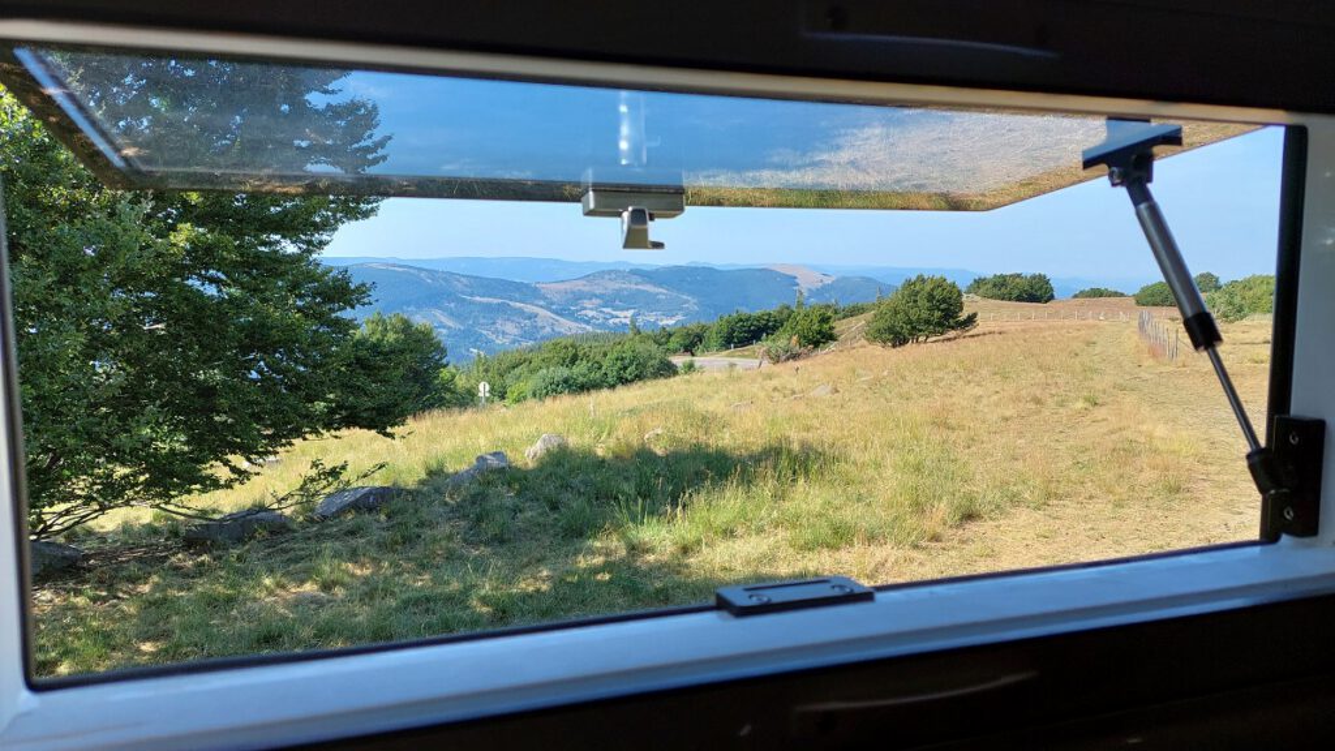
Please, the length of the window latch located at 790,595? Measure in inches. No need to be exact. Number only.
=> 4
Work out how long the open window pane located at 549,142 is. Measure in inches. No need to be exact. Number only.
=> 28
